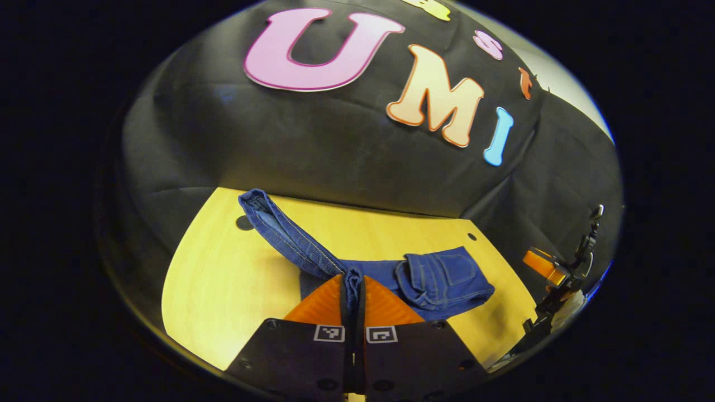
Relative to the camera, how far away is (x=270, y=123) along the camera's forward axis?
1.097 feet

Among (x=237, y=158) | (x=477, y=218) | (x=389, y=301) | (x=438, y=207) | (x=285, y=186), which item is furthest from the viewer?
(x=477, y=218)

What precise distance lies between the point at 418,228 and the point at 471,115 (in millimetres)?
494

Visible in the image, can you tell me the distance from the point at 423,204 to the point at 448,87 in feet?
1.553

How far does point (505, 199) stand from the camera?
0.775 metres

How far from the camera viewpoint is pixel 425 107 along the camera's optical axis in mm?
383

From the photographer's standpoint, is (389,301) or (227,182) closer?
(389,301)

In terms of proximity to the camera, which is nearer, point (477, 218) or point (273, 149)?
point (273, 149)

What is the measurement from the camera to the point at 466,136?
1.570 feet

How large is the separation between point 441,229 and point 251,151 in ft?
2.374

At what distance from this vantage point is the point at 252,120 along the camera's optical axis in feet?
1.034

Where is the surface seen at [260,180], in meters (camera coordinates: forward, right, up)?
(0.439, -0.269, 0.074)

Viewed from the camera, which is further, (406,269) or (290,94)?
(406,269)

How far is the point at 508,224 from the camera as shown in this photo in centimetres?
77.4

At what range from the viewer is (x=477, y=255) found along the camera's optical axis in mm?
586

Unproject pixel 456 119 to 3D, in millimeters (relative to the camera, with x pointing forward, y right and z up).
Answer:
(427, 304, 295)

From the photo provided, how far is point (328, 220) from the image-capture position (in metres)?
0.492

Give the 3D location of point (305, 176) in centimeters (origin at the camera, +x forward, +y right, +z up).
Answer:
(46.0, -13.8, 8.5)

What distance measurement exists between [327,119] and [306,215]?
28.8 cm

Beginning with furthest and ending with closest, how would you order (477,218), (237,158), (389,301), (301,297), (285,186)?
(477,218), (285,186), (237,158), (301,297), (389,301)

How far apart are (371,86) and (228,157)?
0.402 m

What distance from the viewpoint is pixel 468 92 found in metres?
0.370

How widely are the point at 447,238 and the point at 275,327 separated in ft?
2.281
